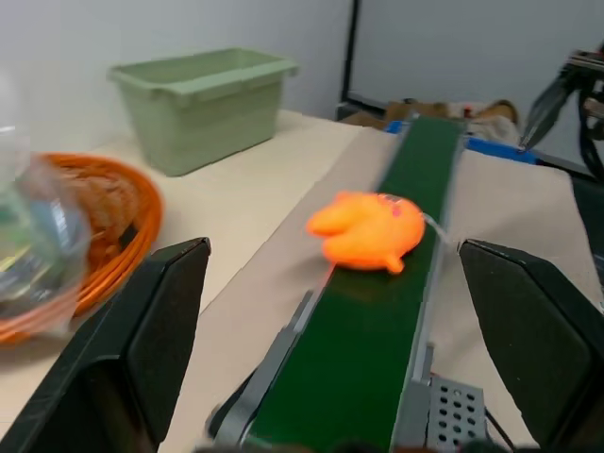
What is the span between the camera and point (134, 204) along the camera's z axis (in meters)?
0.426

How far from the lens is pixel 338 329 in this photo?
272 mm

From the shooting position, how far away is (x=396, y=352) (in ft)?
0.854

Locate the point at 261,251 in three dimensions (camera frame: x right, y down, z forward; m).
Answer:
(-0.047, 0.028, 0.440)

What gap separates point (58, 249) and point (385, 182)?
1.169 feet

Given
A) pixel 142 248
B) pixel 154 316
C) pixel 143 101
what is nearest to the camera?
pixel 154 316

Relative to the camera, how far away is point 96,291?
0.308 meters

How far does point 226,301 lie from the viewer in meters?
0.373

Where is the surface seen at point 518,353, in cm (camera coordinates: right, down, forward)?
(4.5, 2.6, 7.7)

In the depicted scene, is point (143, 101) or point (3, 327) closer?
point (3, 327)

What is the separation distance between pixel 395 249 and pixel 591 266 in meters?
0.309

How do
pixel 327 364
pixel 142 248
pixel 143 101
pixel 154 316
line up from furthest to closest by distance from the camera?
pixel 143 101, pixel 142 248, pixel 327 364, pixel 154 316

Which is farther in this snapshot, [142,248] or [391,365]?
[142,248]

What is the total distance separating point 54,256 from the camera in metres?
0.292

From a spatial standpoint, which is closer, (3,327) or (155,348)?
(155,348)

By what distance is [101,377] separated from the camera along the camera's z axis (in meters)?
0.057

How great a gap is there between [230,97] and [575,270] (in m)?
0.505

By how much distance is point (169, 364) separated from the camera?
72 millimetres

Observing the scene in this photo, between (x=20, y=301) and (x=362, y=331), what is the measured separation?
0.253m

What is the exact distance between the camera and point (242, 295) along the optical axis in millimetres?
380

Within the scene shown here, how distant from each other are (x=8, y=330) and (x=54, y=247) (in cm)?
6.7

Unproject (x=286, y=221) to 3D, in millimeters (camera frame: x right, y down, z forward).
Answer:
(-20, -9, 493)
